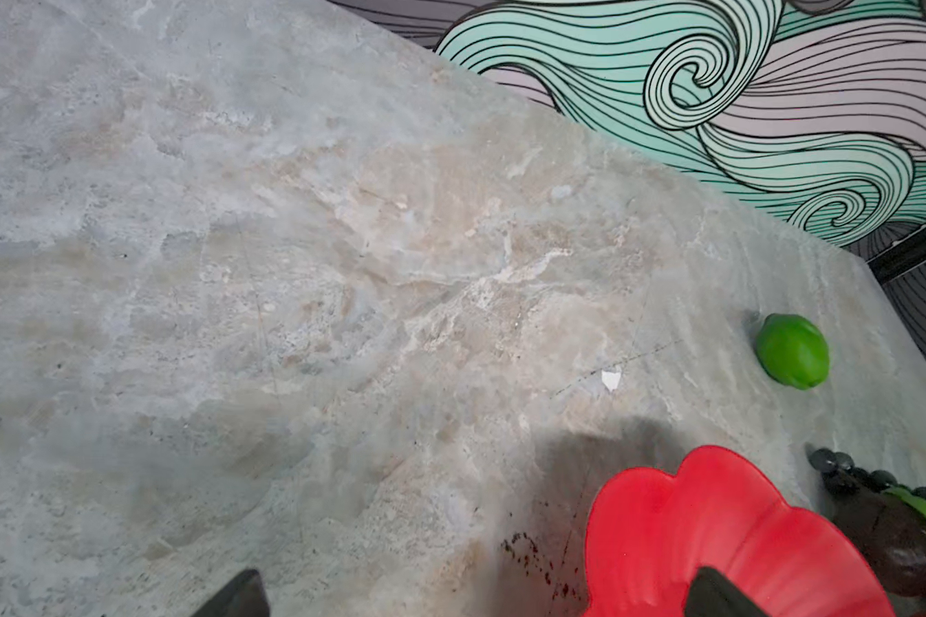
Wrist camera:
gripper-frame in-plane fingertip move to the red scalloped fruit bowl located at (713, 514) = 14.1 centimeters to the right, then 12.8 centimeters down.
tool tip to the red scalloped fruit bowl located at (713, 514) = 23.2 centimeters.
